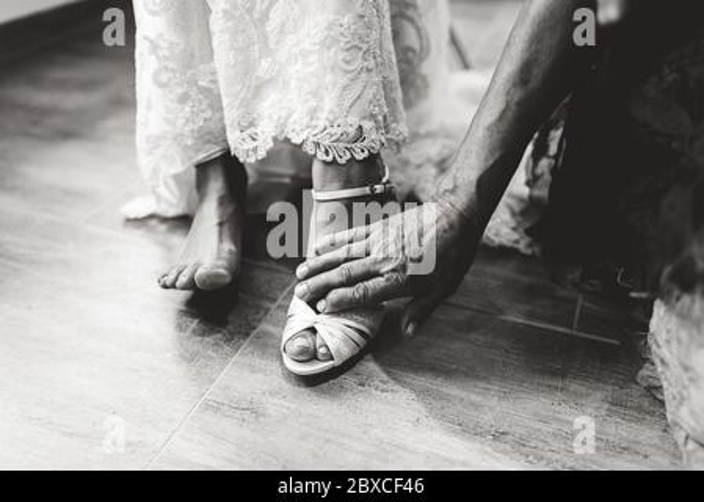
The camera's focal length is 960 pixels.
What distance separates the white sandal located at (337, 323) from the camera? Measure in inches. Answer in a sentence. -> By my estimate, the white sandal located at (337, 323) is 32.7 inches from the camera.
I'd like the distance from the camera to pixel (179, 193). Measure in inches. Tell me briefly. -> The depth of pixel (179, 193) is 40.2 inches.
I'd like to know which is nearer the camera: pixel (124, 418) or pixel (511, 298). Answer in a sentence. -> Between pixel (124, 418) and pixel (511, 298), the one closer to the camera is pixel (124, 418).
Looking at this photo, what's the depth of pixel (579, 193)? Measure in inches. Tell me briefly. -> Pixel (579, 193) lies at roughly 35.8 inches from the camera.
